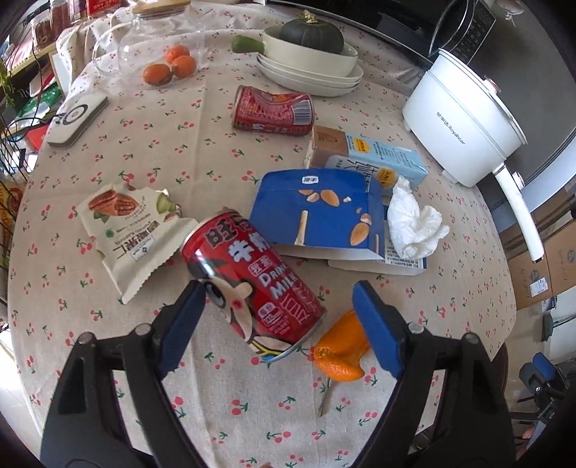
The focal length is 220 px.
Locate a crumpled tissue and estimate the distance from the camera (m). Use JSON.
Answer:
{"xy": [414, 224], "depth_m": 0.143}

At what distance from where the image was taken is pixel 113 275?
4.63 inches

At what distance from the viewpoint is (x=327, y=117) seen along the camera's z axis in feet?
0.88

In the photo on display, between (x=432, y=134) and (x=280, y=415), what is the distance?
1.350ft

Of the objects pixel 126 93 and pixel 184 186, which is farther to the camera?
pixel 126 93

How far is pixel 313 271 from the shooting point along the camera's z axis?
0.17m

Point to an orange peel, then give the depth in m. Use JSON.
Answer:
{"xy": [340, 347], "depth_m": 0.130}

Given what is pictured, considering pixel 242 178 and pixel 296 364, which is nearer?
pixel 296 364

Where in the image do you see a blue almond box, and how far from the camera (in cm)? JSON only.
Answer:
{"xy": [317, 212], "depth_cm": 15.7}

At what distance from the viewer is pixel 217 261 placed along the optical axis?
11.1 centimetres

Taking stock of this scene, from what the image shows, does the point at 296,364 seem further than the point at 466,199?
No

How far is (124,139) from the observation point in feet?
0.60

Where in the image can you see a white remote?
[77, 118]

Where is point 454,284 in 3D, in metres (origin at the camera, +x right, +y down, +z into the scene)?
(0.211, 0.069, 0.197)

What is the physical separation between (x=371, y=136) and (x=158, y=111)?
11.05 inches

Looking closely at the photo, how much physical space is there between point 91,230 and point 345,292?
0.21 m

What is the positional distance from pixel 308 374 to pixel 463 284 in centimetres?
22.6

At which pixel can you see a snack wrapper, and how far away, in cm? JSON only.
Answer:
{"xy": [133, 230], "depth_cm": 14.1}

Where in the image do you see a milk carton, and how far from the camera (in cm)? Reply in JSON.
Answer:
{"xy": [371, 158], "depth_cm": 17.2}

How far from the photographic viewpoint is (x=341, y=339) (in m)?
0.13

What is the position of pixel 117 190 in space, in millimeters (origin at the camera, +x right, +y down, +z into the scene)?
(-135, -30, 148)

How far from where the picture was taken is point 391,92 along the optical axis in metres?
0.37

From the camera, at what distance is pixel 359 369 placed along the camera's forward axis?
109mm
